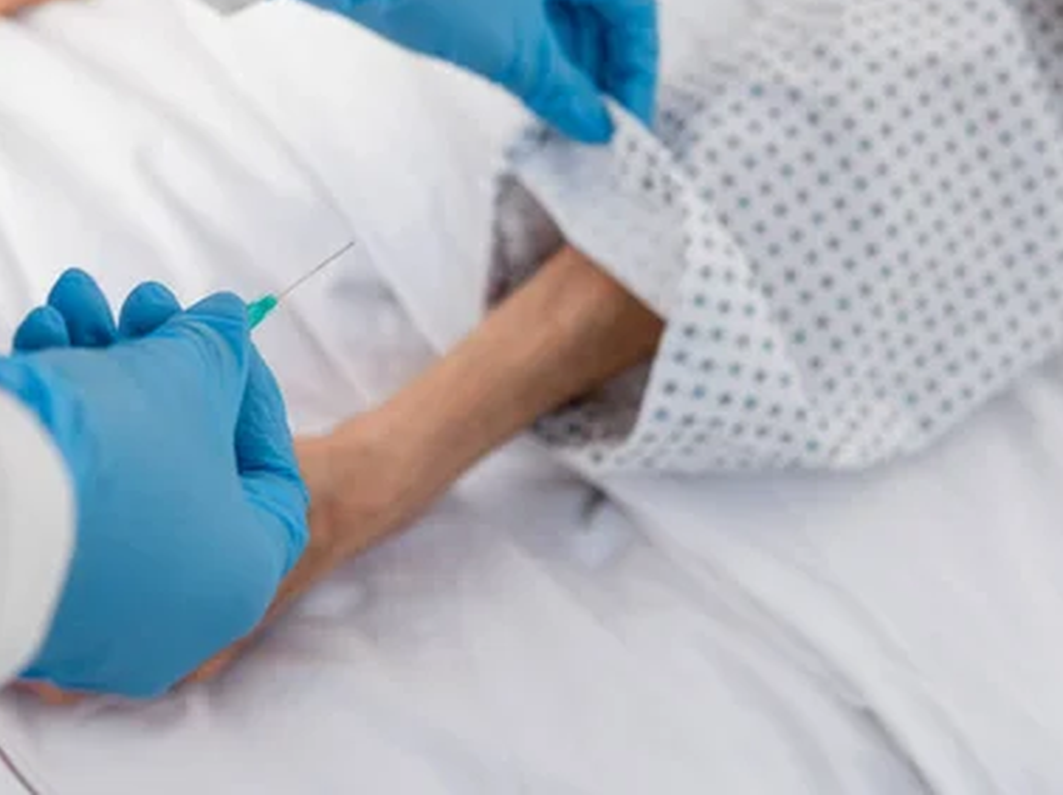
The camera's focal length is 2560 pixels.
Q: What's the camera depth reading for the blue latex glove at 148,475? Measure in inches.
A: 31.3
